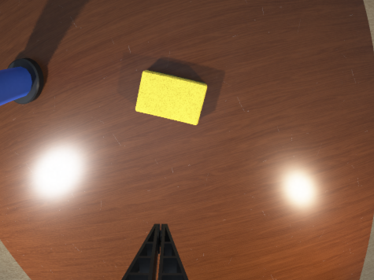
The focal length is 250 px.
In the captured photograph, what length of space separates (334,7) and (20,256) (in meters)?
0.996

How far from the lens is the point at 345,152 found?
0.445 meters

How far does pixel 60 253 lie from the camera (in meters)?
0.569

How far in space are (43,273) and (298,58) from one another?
2.853ft

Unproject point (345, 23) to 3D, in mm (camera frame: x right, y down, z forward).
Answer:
(288, -213, 362)

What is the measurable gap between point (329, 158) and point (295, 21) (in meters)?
0.269

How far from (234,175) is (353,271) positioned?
52.9cm

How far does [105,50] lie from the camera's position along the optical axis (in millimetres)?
399

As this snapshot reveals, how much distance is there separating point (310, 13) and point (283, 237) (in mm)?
470

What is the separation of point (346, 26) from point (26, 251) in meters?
0.953

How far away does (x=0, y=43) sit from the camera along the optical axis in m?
0.389

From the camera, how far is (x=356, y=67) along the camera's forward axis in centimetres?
38.7

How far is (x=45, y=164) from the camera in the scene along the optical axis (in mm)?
477

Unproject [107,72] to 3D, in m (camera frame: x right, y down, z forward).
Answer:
(-0.136, -0.118, 0.412)

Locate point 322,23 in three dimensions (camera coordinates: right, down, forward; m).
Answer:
(0.237, -0.207, 0.366)

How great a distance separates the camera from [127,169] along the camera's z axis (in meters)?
0.473

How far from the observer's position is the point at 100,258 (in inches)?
22.17

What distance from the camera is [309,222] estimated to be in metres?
0.505
